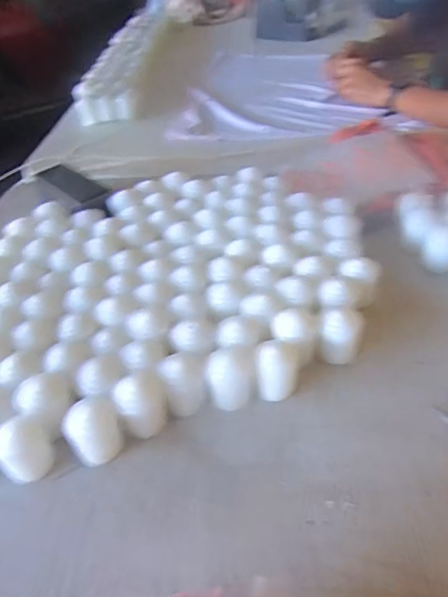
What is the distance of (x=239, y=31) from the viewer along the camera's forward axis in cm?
137.1

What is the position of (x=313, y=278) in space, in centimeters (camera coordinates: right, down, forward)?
(8.6, -1.9, 44.7)

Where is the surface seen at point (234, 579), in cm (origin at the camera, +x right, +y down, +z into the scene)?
(0.7, 18.0, 30.2)

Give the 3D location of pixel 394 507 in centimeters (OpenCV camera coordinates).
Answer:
(11.6, 14.2, 32.0)

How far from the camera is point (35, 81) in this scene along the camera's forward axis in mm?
1844

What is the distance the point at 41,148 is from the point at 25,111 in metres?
1.191

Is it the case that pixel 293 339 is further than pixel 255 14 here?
No

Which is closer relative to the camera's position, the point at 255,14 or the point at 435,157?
the point at 435,157

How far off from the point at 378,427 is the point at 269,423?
0.276 feet

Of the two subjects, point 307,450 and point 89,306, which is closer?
point 307,450

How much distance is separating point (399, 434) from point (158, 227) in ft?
1.079

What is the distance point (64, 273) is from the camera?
1.576ft

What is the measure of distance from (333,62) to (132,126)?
1.398 feet

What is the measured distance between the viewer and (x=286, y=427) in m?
0.374

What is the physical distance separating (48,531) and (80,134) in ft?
2.419

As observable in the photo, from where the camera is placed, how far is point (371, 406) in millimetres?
379

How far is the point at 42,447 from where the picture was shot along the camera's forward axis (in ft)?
1.167

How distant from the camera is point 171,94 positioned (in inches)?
43.27

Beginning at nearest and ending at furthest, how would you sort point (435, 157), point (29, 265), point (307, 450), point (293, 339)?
point (307, 450), point (293, 339), point (29, 265), point (435, 157)

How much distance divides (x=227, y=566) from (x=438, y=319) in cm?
29.4

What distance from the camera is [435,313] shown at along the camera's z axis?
457 millimetres

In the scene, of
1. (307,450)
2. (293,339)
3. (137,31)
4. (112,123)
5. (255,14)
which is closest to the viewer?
(307,450)

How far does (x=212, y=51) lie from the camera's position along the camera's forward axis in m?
1.269
